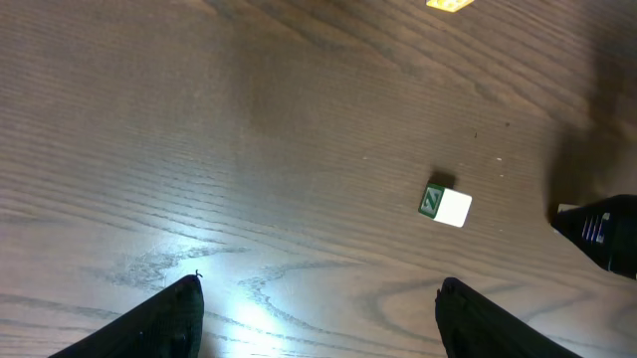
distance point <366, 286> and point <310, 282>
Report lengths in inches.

2.2

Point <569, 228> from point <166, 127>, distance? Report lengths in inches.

14.8

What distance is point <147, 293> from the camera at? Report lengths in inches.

10.4

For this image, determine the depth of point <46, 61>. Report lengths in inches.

9.0

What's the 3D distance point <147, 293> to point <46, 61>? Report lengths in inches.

7.5

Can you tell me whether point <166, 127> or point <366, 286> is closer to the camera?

point <166, 127>

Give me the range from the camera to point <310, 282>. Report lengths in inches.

11.7

